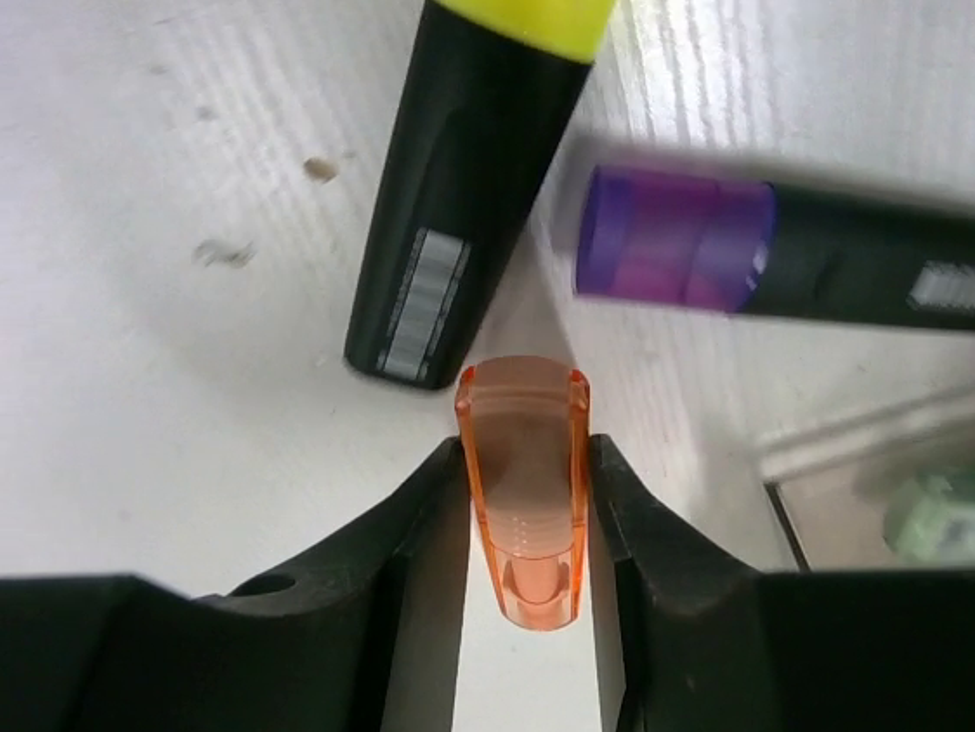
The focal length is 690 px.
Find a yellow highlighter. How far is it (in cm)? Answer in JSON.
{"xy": [514, 14], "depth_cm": 9.8}
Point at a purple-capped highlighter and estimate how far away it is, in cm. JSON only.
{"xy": [668, 236], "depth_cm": 12.1}
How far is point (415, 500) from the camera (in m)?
0.104
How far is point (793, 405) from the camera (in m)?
0.167
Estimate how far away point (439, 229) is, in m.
0.119
